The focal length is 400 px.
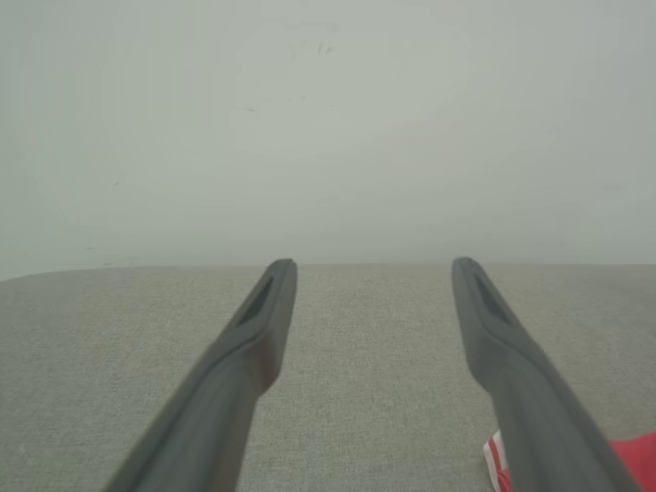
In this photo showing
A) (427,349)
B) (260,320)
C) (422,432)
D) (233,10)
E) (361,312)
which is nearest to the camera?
(260,320)

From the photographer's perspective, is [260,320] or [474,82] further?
[474,82]

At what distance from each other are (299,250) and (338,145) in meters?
0.190

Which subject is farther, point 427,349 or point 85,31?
point 85,31

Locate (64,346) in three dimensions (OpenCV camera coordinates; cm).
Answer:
(-21.5, 8.3, 35.5)

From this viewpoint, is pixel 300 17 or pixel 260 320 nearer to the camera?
pixel 260 320

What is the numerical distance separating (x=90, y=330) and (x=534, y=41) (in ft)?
2.202

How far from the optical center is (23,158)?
2.080 ft

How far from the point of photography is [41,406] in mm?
297

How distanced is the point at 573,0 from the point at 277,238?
1.944ft

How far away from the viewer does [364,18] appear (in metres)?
0.547

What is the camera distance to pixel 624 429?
25.0 centimetres

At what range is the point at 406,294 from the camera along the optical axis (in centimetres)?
41.9

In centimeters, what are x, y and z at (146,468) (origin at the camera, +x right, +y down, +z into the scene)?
(-2.6, 3.1, 6.0)

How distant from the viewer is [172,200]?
663mm

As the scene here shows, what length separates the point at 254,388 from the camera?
0.082 meters

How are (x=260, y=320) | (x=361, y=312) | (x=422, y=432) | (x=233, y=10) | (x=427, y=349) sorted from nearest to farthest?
(x=260, y=320) < (x=422, y=432) < (x=427, y=349) < (x=361, y=312) < (x=233, y=10)

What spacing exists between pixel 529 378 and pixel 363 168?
0.592 metres

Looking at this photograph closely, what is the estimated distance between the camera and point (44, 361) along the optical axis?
0.340 metres

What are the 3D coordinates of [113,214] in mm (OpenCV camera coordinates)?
(-334, -50, 673)

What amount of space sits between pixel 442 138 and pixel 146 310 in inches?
18.72

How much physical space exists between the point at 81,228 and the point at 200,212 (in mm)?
188

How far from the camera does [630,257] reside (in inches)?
28.41
